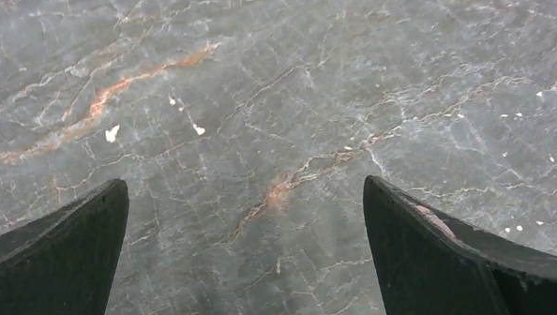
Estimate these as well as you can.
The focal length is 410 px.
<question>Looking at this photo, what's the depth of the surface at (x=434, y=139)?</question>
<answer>9.7 inches.</answer>
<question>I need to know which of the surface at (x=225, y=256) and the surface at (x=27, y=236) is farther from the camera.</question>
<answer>The surface at (x=225, y=256).</answer>
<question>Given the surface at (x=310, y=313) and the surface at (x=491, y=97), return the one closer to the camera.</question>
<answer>The surface at (x=310, y=313).</answer>
